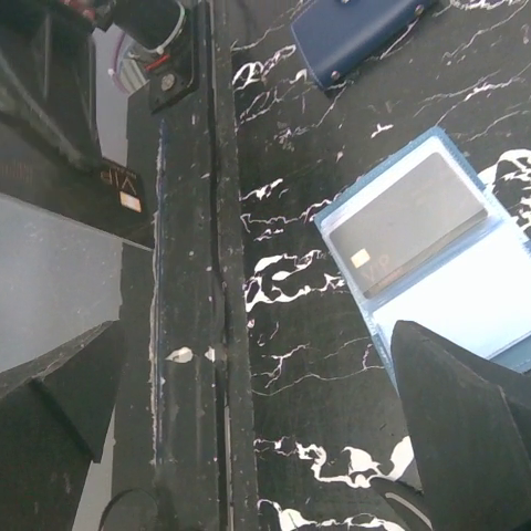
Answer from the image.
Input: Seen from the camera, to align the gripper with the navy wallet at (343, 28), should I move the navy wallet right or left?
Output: left
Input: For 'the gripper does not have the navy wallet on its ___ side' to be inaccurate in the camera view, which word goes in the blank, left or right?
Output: right
